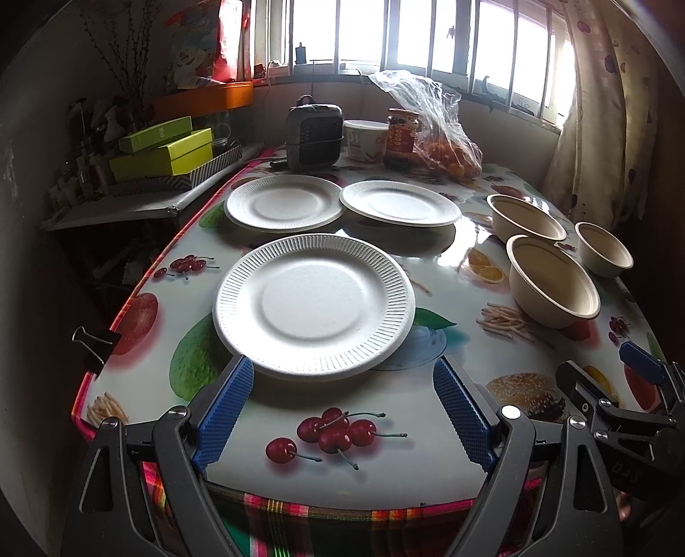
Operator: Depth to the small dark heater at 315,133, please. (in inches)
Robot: 16.9 in.
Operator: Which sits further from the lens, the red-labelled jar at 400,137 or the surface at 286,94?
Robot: The surface at 286,94.
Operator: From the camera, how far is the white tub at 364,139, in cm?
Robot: 51.0 cm.
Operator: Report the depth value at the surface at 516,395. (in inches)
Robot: 6.3 in.
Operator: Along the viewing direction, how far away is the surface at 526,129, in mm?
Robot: 593 mm.
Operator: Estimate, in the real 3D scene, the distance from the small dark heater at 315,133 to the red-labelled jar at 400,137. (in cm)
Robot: 17.6 cm.
